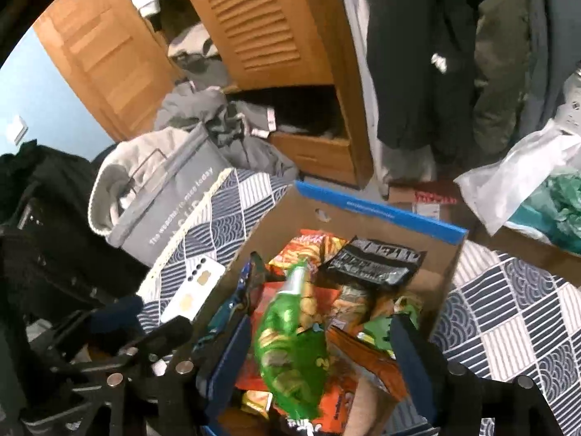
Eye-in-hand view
Input: Let's figure out how wide the black snack bag seen at column 375, row 264 is. Use inches.
Output: 3.7 inches
Input: How far does the camera sit from the black snack bag seen at column 375, row 264? Use inches.
Output: 10.9 inches
